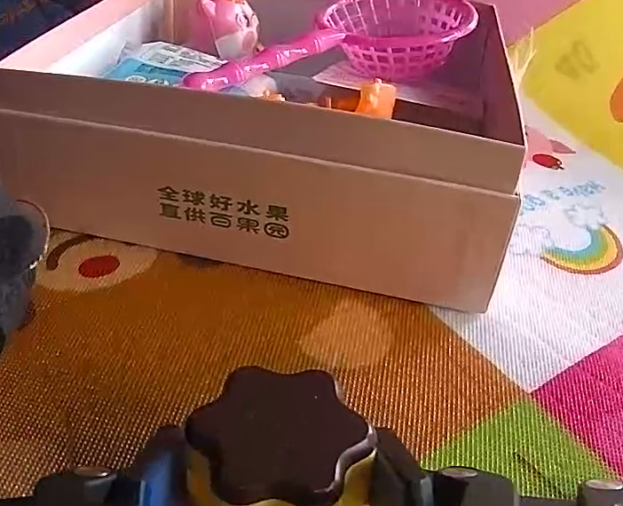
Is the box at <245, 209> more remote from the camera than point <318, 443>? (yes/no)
Yes.
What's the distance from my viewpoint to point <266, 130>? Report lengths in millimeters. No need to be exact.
214
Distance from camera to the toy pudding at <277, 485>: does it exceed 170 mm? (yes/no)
No.
